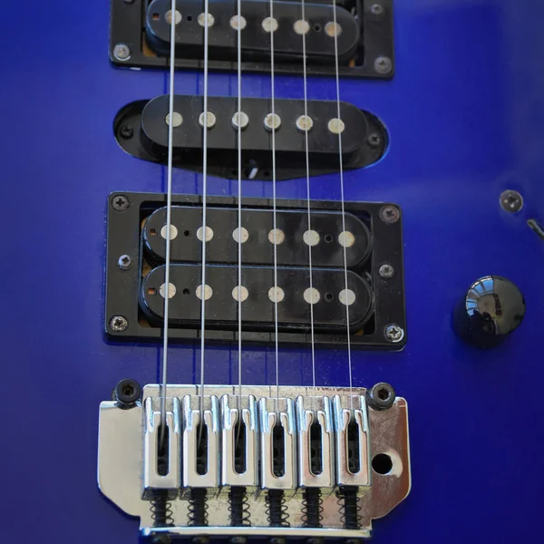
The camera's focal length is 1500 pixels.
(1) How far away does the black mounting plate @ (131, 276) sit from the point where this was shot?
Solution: 44.1 centimetres.
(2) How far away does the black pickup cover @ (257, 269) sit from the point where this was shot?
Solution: 44.3 centimetres.
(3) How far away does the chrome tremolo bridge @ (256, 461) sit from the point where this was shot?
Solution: 41.7 centimetres.
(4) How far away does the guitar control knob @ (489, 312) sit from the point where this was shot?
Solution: 43.7 centimetres.
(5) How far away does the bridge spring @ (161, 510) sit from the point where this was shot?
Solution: 41.5 centimetres.
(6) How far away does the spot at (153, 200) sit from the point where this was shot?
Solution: 45.0 centimetres.
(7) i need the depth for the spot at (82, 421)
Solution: 42.3 centimetres.
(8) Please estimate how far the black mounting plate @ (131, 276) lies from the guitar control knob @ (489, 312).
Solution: 10.5 centimetres.
